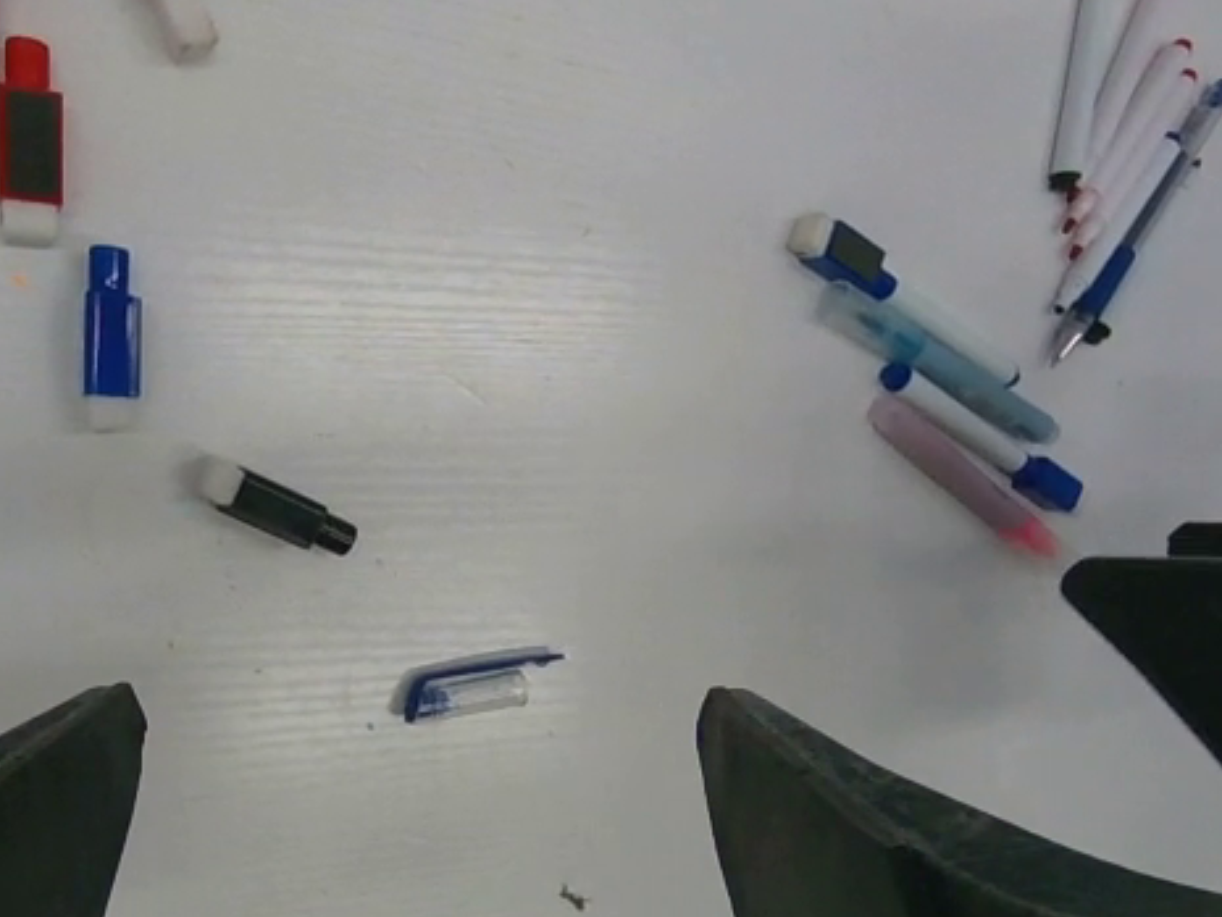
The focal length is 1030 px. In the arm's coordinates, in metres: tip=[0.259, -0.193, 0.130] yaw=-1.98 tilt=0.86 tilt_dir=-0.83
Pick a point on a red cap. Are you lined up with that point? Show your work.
Red cap: pixel (22, 53)
Going straight down, the gripper lands at: (231, 606)
Offset right in the image ~ -0.042 m
Offset up in the image ~ 0.120 m
Image right, in the arm's axes = (cos(yaw), sin(yaw)) = (cos(-1.98), sin(-1.98)) = (-0.398, -0.917)
Image up, in the arm's axes = (-sin(yaw), cos(yaw)) = (0.917, -0.398)
Move = offset right * image right + offset up * image up = -0.042 * (-0.398, -0.917) + 0.120 * (0.917, -0.398) = (0.127, -0.009) m
Target = tip + move = (0.259, -0.193) + (0.127, -0.009) = (0.386, -0.202) m
Length of the move = sqrt(0.127**2 + (-0.009)**2) = 0.127 m
Lined up (within 0.02 m)? 0.127 >= 0.02, so no
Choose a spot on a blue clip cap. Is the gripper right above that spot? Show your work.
Blue clip cap: pixel (1044, 482)
Going straight down, the gripper lands at: (231, 606)
Offset right in the image ~ 0.292 m
Offset up in the image ~ 0.026 m
Image right, in the arm's axes = (cos(yaw), sin(yaw)) = (cos(-1.98), sin(-1.98)) = (-0.398, -0.917)
Image up, in the arm's axes = (-sin(yaw), cos(yaw)) = (0.917, -0.398)
Move = offset right * image right + offset up * image up = 0.292 * (-0.398, -0.917) + 0.026 * (0.917, -0.398) = (-0.092, -0.278) m
Target = tip + move = (0.259, -0.193) + (-0.092, -0.278) = (0.167, -0.471) m
Length of the move = sqrt((-0.092)**2 + (-0.278)**2) = 0.293 m
Lined up (within 0.02 m)? 0.293 >= 0.02, so no
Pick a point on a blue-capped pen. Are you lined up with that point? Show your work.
Blue-capped pen: pixel (1078, 329)
Going straight down, the gripper lands at: (231, 606)
Offset right in the image ~ 0.310 m
Offset up in the image ~ 0.081 m
Image right, in the arm's axes = (cos(yaw), sin(yaw)) = (cos(-1.98), sin(-1.98)) = (-0.398, -0.917)
Image up, in the arm's axes = (-sin(yaw), cos(yaw)) = (0.917, -0.398)
Move = offset right * image right + offset up * image up = 0.310 * (-0.398, -0.917) + 0.081 * (0.917, -0.398) = (-0.049, -0.317) m
Target = tip + move = (0.259, -0.193) + (-0.049, -0.317) = (0.210, -0.510) m
Length of the move = sqrt((-0.049)**2 + (-0.317)**2) = 0.321 m
Lined up (within 0.02 m)? 0.321 >= 0.02, so no
